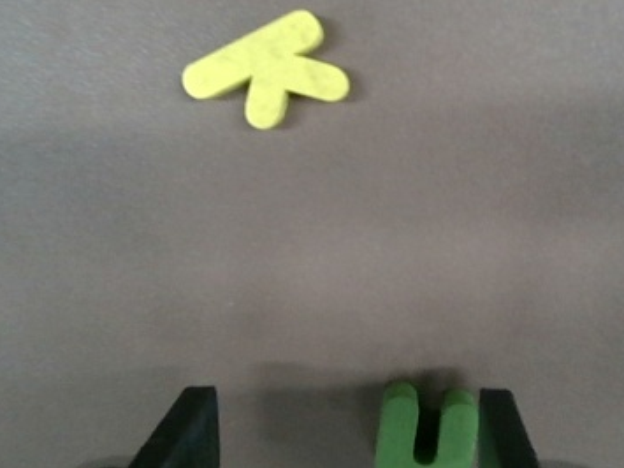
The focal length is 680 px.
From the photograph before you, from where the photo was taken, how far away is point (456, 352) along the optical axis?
0.17m

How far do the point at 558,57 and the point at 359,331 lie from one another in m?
0.08

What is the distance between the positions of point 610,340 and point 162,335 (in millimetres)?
110

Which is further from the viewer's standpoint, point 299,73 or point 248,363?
point 248,363

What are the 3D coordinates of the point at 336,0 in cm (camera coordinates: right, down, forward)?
(0.6, -5.3, 15.3)

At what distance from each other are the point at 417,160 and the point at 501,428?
0.06m

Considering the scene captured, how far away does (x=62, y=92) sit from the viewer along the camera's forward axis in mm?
165

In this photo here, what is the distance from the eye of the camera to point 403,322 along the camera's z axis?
16.6 centimetres

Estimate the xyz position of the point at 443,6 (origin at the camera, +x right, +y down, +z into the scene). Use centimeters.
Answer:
(3.0, -5.2, 15.0)

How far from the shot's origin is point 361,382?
0.560 ft

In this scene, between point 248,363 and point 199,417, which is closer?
point 199,417

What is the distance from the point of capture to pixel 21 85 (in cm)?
16.6

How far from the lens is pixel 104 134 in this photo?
16.6 cm

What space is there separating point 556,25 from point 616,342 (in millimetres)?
78

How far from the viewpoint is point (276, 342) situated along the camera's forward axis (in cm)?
17.1

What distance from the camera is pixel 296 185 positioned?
16.3cm

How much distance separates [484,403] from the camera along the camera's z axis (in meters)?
0.15

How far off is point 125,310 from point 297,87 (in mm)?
70

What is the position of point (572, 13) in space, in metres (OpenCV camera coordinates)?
(0.059, -0.050, 0.147)

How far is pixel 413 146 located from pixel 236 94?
0.142 feet
